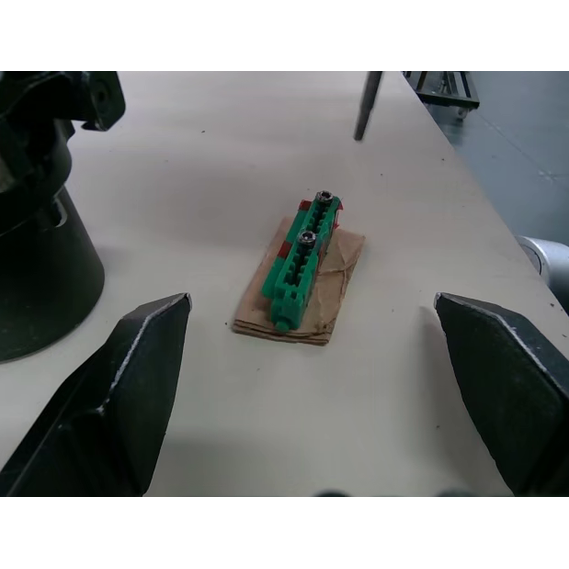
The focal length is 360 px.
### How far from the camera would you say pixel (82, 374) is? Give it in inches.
2.4

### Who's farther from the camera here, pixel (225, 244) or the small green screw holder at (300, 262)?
pixel (225, 244)

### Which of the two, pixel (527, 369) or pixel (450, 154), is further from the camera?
pixel (450, 154)

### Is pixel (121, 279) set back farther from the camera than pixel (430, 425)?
yes

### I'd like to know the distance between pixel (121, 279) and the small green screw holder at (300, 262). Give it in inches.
2.4

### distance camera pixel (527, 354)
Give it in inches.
2.6

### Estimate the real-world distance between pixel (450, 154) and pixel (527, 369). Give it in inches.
5.8

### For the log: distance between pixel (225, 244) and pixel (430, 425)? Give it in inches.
3.4

